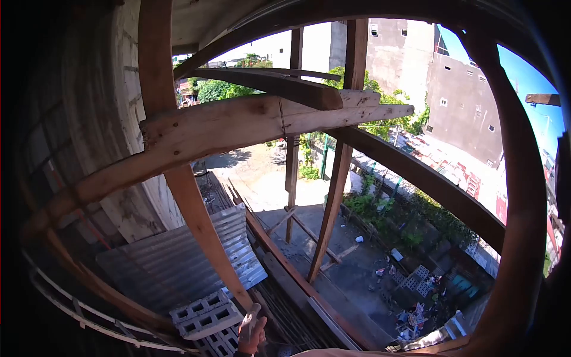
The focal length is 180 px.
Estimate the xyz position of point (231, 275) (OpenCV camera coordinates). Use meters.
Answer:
(-0.264, 0.423, 0.692)

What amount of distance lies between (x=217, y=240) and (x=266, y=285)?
1.061 metres

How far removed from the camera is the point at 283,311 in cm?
115.3

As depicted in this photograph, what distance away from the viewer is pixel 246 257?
4.551 feet

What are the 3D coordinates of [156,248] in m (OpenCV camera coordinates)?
(-0.827, 0.428, 0.831)

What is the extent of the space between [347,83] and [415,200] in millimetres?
5130

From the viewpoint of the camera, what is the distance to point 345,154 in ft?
2.308

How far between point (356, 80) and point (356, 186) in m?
6.382

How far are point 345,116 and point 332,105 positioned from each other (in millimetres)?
268

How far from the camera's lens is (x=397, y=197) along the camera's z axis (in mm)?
4896

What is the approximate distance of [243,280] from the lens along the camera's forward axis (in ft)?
4.296

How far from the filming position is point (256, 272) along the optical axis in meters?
1.379

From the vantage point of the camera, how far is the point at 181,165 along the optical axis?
0.334m

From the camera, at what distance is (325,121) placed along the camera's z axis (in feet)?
1.659

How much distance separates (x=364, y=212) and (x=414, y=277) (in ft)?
9.206

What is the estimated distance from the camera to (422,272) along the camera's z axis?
3075mm

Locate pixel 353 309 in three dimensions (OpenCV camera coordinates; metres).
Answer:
(0.547, 1.144, 1.239)

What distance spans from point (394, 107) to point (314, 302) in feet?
4.533
